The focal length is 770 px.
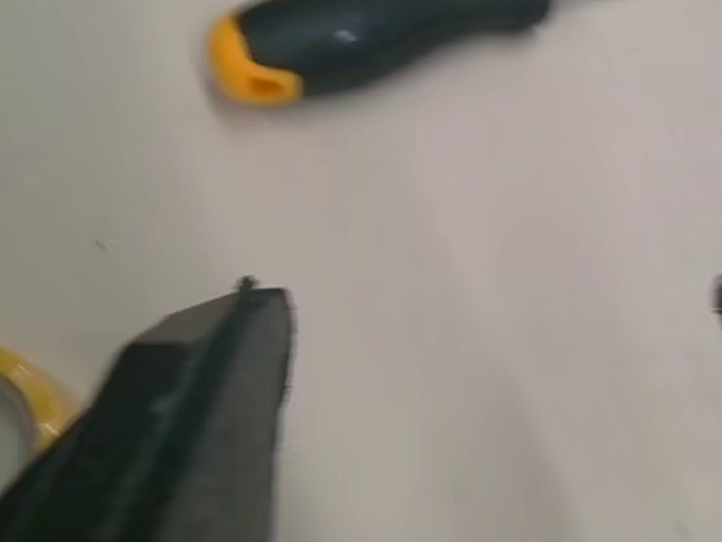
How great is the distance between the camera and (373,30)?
169mm

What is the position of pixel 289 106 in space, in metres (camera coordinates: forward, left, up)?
(0.185, 0.017, 0.040)

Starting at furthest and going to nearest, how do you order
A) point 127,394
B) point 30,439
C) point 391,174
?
1. point 391,174
2. point 30,439
3. point 127,394

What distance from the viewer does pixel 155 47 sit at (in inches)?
7.50

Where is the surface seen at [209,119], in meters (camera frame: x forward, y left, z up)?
(0.184, 0.035, 0.036)

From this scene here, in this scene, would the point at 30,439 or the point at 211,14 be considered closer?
the point at 30,439

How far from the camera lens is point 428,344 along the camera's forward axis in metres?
0.161

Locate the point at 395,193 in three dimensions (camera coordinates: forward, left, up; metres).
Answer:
(0.176, -0.008, 0.018)

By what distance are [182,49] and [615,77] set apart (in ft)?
0.357

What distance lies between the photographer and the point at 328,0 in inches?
6.63

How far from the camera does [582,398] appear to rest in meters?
0.155

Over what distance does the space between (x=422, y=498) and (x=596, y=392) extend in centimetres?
4.1

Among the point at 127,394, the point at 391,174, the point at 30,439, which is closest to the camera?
the point at 127,394

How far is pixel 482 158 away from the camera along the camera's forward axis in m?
0.180

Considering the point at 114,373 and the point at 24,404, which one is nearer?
the point at 114,373

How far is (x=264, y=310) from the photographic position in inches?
3.59

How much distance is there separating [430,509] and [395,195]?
69 mm

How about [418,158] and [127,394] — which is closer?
[127,394]

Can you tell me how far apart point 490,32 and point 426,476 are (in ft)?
0.368

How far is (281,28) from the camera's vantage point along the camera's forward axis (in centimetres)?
16.6

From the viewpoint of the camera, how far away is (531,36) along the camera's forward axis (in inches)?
7.60

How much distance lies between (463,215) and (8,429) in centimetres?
10.0
